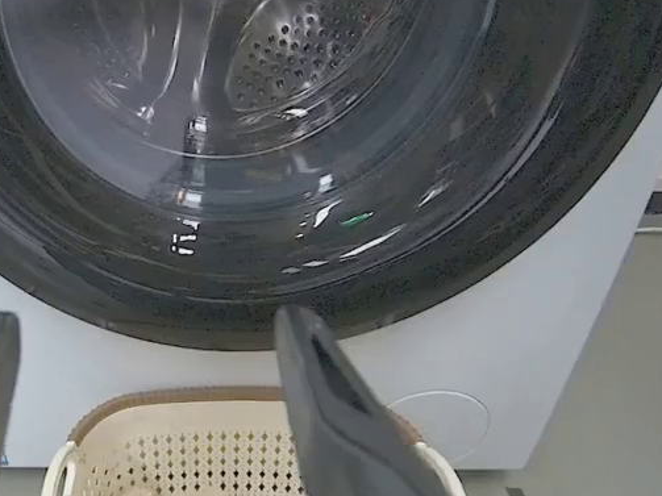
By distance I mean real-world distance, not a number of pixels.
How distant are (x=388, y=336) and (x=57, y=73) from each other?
336 mm

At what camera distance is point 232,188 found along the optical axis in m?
0.498

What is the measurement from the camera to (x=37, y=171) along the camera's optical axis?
1.348 ft

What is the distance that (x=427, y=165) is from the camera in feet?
1.518

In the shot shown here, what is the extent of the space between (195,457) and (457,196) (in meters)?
0.329

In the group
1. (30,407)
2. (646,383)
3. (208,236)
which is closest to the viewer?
(208,236)

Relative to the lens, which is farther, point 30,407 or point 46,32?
point 30,407

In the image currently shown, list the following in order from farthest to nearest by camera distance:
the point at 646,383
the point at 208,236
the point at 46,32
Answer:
the point at 646,383
the point at 208,236
the point at 46,32

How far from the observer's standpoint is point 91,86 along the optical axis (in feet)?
1.439

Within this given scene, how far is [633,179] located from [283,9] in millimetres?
273

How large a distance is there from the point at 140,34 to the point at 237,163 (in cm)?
11.8

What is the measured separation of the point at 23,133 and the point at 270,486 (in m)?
0.392

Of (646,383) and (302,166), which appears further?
(646,383)

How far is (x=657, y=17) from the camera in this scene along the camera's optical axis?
0.403 meters

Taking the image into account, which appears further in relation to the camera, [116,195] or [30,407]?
[30,407]

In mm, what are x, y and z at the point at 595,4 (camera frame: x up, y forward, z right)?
(133, 402, 141)

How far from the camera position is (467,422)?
0.644 m

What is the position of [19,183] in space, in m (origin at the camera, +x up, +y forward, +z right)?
(0.045, 0.402, -0.205)

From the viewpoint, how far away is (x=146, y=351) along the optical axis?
53.6 centimetres

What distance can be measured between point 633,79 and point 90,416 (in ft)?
1.471

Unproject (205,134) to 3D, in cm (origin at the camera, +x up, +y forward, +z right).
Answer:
(8.5, 48.2, -9.2)

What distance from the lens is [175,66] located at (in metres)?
0.454

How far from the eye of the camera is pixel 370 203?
472 mm
